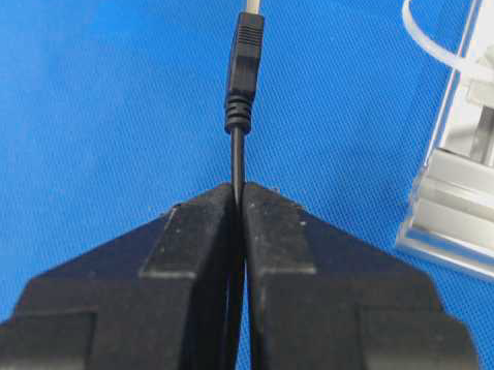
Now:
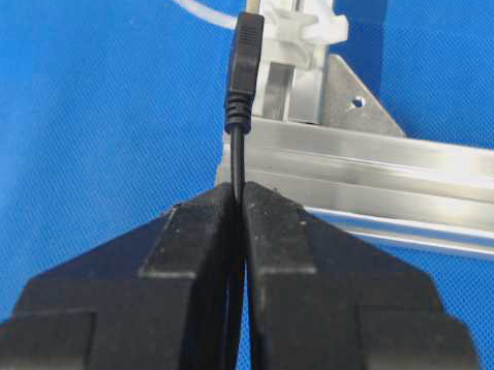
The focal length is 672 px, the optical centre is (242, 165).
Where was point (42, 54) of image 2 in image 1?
hidden
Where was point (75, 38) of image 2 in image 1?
[277, 46]
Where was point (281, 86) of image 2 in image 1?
[486, 130]
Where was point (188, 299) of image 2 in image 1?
on the gripper
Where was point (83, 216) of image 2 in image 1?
hidden
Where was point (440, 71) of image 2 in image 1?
out of view
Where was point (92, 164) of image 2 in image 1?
[279, 172]
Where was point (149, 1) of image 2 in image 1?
[353, 22]
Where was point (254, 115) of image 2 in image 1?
[460, 155]
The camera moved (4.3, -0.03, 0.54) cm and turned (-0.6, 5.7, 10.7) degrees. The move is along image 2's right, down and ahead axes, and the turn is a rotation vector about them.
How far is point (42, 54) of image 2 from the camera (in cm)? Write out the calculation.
Same point in image 1: hidden, so can't triangulate
Depth: about 25.9 cm
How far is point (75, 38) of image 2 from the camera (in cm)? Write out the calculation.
Same point in image 1: (277, 46)
Lens distortion: small
Corrected for the turn = (277, 46) rotated by (0.6, -5.7, -10.7) degrees = (187, 40)
Shift in x = 187 - 75 = 112 px
Pixels from centre = 187 - 242 = -55 px
Depth = (focal length * move right - pixels from centre * move ahead) / shift = (672 * 4.3 - (-55) * 0.54) / 112 = (2889.6 - (-29.7)) / 112 = 2919.3 / 112 = 26.1 cm
